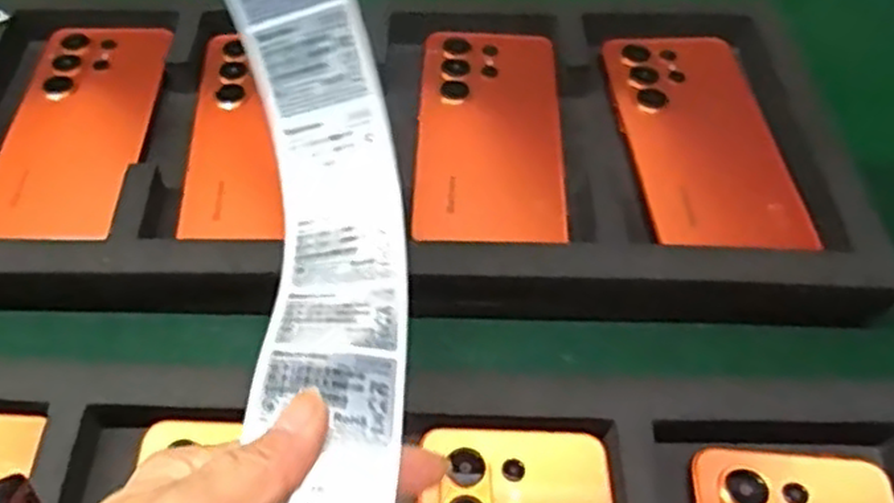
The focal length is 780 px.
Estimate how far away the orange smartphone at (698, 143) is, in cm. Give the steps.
Edges: (601, 46), (821, 248)
Actual size parallel to the image plane ≈ 16.2 cm
Size in pixels = √((821 - 601)² + (248 - 46)²) = 299 px
Distance = focal length × actual size / size in pixels = 780 × 16.2 / 299 = 42.3 cm
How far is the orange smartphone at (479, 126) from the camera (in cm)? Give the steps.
Edges: (489, 32), (489, 242)
Actual size parallel to the image plane ≈ 11.6 cm
Size in pixels = 242 - 32 = 210 px
Distance = focal length × actual size / size in pixels = 780 × 11.6 / 210 = 43.1 cm
